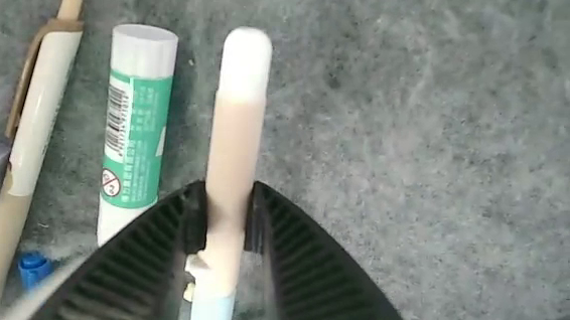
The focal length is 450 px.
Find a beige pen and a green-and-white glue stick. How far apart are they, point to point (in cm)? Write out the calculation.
Beige pen: pixel (32, 137), depth ≈ 15.6 cm
Green-and-white glue stick: pixel (132, 129), depth ≈ 14.5 cm
Difference in the image plane ≈ 3.7 cm
Depth difference = 15.6 − 14.5 = 1.1 cm
Straight-line distance = √(difference in the image plane² + depth difference²) = √(3.7² + 1.1²) = 3.9 cm
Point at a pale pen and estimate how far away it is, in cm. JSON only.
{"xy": [237, 104], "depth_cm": 11.7}
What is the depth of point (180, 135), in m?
0.17
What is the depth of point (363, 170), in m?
0.17
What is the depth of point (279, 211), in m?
0.12
